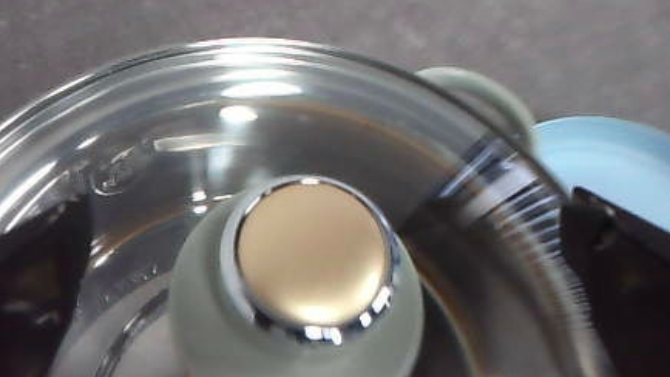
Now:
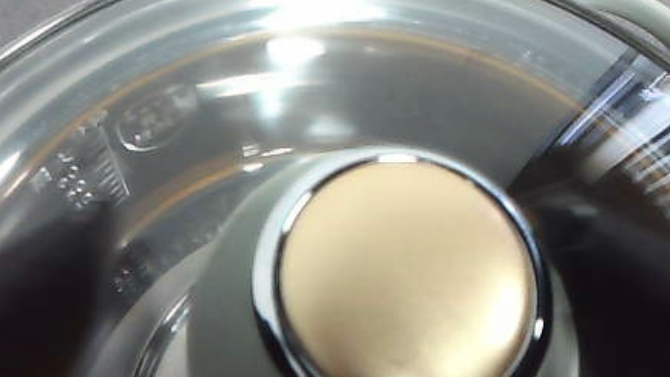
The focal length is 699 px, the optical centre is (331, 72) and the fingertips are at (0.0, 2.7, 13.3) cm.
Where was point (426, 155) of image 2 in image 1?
[331, 181]
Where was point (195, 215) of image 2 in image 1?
[148, 251]
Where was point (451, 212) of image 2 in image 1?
[342, 215]
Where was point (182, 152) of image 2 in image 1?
[140, 196]
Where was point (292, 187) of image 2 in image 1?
[246, 197]
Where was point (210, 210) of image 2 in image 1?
[161, 248]
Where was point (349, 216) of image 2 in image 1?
[282, 214]
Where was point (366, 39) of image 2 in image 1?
[288, 109]
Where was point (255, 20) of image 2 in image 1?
[204, 93]
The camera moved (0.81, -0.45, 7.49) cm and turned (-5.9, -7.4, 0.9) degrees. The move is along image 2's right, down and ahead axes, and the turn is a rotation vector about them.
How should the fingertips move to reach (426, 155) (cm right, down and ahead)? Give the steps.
In image 1: (331, 181)
Lens distortion: small
Without the rotation = (331, 181) rotated by (5.9, 7.4, -0.9) degrees = (423, 108)
Disparity in y = 108 - 155 = -47 px
Pixels from centre = 108 - 72 = 36 px
Depth = (focal length × move down - pixels from centre × move ahead) / disparity = (699 × (-0.45) - 36 × 7.49) / (-47) = (-314.55 - 269.64) / (-47) = -584.19 / (-47) = 12.4 cm
Right of the camera = (x - centre x) × depth / focal length = (426 - 331) × 12.4 / 699 = 1.7 cm
Down from the camera = (y - centre y) × depth / focal length = (155 - 72) × 12.4 / 699 = 1.5 cm
Offset = (right, down, depth) - fingertips = (1.7, 1.5, 12.4) - (0.0, 2.7, 13.3) = (1.7, -1.2, -0.9) cm
Between the fingers? maybe
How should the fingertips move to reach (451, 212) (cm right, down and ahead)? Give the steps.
In image 1: (342, 215)
Lens distortion: small
Without the rotation = (342, 215) rotated by (5.9, 7.4, -0.9) degrees = (434, 141)
Disparity in y = 141 - 212 = -71 px
Pixels from centre = 141 - 72 = 69 px
Depth = (focal length × move down - pixels from centre × move ahead) / disparity = (699 × (-0.45) - 69 × 7.49) / (-71) = (-314.55 - 516.81) / (-71) = -831.36 / (-71) = 11.7 cm
Right of the camera = (x - centre x) × depth / focal length = (451 - 331) × 11.7 / 699 = 2.0 cm
Down from the camera = (y - centre y) × depth / focal length = (212 - 72) × 11.7 / 699 = 2.3 cm
Offset = (right, down, depth) - fingertips = (2.0, 2.3, 11.7) - (0.0, 2.7, 13.3) = (2.0, -0.4, -1.6) cm
Between the fingers? maybe
